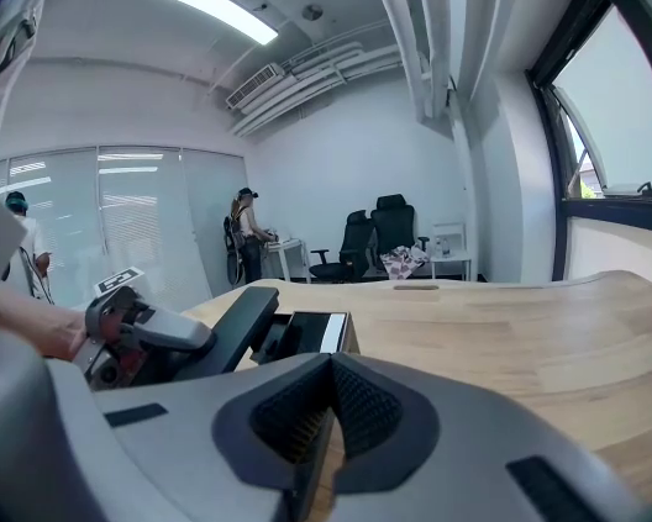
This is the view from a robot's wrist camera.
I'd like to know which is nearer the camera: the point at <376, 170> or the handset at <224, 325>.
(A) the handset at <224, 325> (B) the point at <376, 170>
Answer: (A)
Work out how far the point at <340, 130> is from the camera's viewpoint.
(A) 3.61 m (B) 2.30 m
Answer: (B)
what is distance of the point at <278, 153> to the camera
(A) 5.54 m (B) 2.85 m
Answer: (B)
